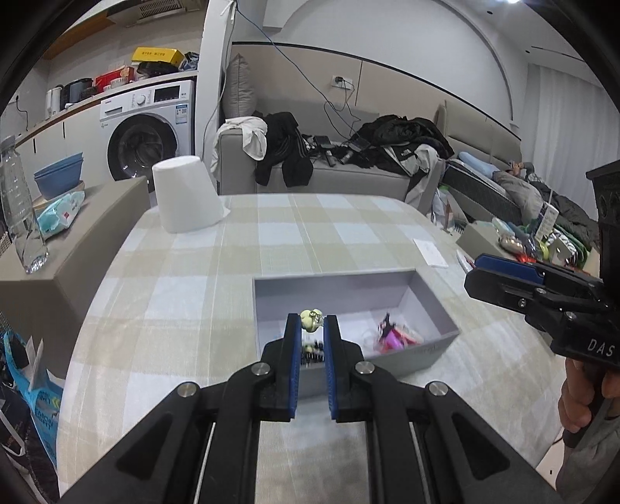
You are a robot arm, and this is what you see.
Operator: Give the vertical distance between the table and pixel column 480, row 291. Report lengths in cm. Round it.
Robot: 14 centimetres.
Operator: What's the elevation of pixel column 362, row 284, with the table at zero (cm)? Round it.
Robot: 5 centimetres.
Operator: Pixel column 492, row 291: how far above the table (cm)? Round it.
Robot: 15 centimetres.
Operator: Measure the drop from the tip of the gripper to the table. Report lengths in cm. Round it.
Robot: 10 centimetres.
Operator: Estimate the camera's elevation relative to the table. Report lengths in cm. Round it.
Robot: 21 centimetres.
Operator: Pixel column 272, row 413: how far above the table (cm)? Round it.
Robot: 13 centimetres.
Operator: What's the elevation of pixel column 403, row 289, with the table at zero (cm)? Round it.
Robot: 3 centimetres.
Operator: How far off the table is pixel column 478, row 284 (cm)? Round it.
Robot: 14 centimetres.
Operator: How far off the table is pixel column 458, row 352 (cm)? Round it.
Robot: 0 centimetres.
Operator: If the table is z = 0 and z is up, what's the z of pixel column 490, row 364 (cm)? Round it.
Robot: 0 centimetres.
